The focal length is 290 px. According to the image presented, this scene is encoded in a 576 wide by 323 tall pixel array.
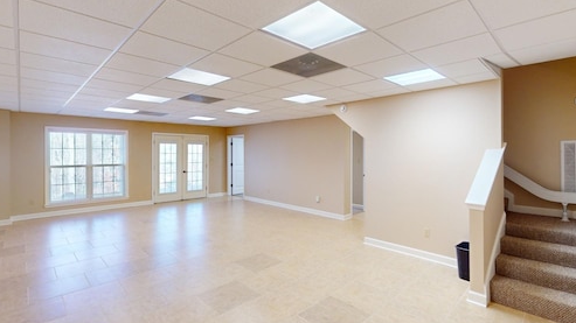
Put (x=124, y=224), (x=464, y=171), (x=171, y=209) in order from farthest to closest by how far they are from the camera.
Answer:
(x=171, y=209) > (x=124, y=224) > (x=464, y=171)

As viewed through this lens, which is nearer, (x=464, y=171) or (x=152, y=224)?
(x=464, y=171)

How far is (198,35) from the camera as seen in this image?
2.25 meters

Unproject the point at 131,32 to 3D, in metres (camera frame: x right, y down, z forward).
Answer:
(-1.17, -0.98, 2.20)

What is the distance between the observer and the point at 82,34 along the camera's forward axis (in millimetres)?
2249

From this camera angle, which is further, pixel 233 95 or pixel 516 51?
pixel 233 95

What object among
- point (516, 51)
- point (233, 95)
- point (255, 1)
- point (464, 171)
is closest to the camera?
point (255, 1)

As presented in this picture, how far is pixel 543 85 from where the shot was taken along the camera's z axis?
3945 mm

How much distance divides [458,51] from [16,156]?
858cm

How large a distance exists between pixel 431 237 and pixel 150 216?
19.9ft

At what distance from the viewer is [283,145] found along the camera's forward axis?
8014 millimetres

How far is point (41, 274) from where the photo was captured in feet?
12.3

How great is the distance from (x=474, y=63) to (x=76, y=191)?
8.71 m

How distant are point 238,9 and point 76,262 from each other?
4163 mm

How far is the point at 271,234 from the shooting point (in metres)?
5.48

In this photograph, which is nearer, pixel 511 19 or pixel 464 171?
pixel 511 19

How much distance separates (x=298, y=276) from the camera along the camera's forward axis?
3642mm

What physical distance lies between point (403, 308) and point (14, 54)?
4401 mm

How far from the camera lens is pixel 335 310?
9.42 feet

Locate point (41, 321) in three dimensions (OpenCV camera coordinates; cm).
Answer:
(-221, 144, 276)

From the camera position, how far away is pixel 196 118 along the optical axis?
7456 mm

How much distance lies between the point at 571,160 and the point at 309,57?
3.81 metres

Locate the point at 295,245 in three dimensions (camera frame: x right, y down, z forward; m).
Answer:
(0.13, 1.38, 4.85)
